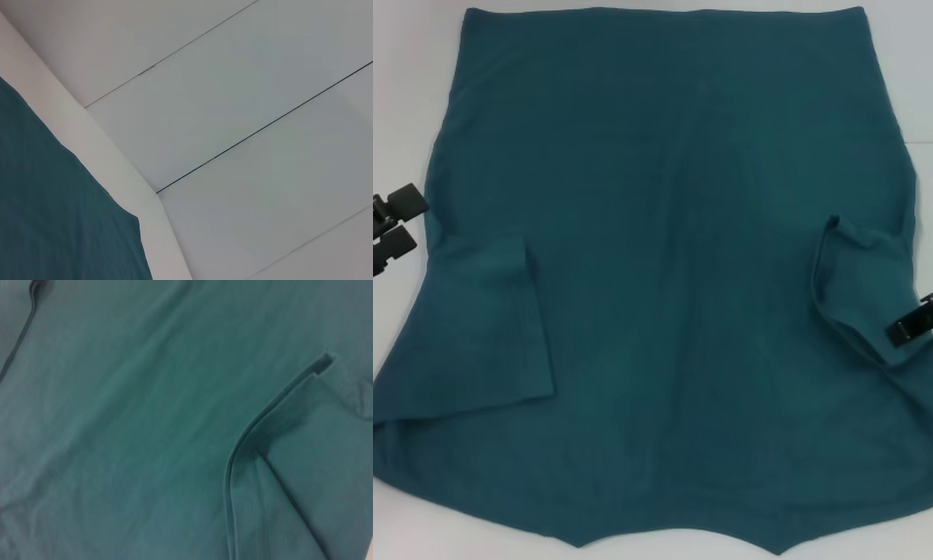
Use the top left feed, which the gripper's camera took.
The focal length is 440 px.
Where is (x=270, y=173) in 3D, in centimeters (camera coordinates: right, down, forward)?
(23.0, 9.4, 121.2)

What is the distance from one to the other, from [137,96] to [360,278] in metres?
0.66

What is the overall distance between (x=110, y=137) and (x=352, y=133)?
63.7 centimetres

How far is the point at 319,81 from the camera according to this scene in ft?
4.12

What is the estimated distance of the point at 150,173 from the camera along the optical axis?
4.133 ft

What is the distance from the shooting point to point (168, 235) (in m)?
1.14

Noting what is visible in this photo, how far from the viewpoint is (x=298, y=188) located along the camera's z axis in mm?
1152

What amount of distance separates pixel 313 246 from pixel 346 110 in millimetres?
409

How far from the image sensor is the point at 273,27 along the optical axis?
1.09 meters

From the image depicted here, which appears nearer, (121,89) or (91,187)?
(91,187)

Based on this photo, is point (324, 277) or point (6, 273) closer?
point (6, 273)

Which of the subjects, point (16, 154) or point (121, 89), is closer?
point (16, 154)

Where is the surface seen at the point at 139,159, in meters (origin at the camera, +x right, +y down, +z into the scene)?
(-0.127, 0.052, 1.212)

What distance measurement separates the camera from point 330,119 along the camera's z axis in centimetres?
123.2

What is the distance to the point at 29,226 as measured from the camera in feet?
1.54

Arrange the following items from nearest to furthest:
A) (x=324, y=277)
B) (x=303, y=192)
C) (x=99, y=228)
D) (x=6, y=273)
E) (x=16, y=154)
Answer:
(x=6, y=273) < (x=16, y=154) < (x=99, y=228) < (x=324, y=277) < (x=303, y=192)

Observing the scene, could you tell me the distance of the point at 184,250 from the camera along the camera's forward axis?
3.857 feet

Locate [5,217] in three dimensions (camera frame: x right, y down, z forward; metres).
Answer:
(-0.175, 0.076, 0.437)

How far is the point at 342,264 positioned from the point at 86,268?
0.66m

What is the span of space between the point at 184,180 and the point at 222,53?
1.348 ft

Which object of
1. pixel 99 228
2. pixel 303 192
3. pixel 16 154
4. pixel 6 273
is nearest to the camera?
pixel 6 273

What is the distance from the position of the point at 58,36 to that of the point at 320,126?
2.378 ft

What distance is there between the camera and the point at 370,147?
44.77 inches
